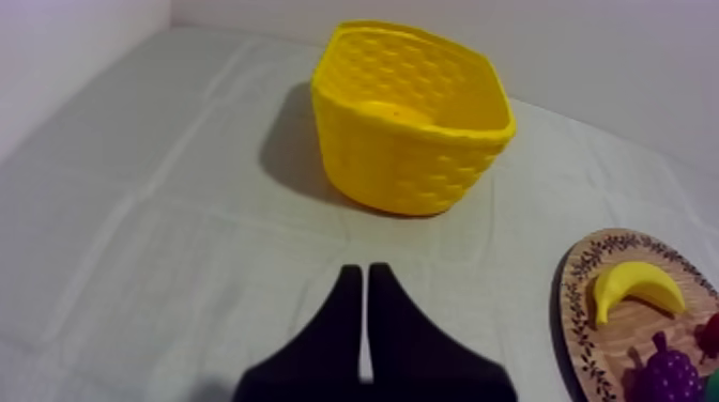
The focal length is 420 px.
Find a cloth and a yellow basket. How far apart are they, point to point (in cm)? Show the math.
Cloth: at (183, 232), depth ≈ 32.5 cm
Yellow basket: at (408, 152), depth ≈ 31.9 cm
Gap across the image ≈ 19.6 cm
Depth gap = 32.5 − 31.9 = 0.6 cm
Total distance = √(gap across the image² + depth gap²) = √(19.6² + 0.6²) = 19.6 cm
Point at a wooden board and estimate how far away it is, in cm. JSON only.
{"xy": [610, 350], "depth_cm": 31.3}
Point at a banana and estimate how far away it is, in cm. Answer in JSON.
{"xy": [635, 278], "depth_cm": 36.1}
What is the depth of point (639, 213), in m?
0.506
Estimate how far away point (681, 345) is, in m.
0.331
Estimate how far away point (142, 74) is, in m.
0.506
